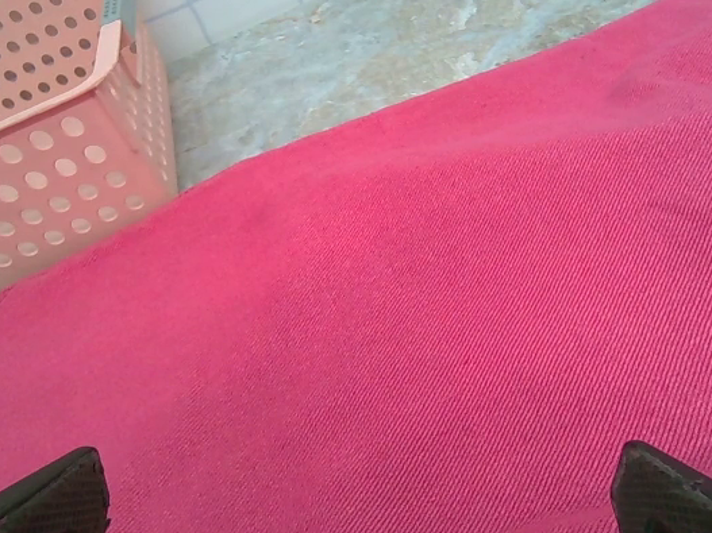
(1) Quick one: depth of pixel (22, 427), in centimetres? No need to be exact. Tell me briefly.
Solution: In this image, the depth of pixel (22, 427) is roughly 21 centimetres.
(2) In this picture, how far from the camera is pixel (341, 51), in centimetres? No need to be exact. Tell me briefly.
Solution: Pixel (341, 51) is at a depth of 35 centimetres.
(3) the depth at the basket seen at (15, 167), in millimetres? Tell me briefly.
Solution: The basket seen at (15, 167) lies at roughly 236 millimetres from the camera.
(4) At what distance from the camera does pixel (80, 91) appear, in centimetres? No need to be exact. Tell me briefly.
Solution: Pixel (80, 91) is at a depth of 22 centimetres.
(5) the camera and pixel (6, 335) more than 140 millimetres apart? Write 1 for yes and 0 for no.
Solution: 1
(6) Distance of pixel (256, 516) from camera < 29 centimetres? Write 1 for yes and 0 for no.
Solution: 1
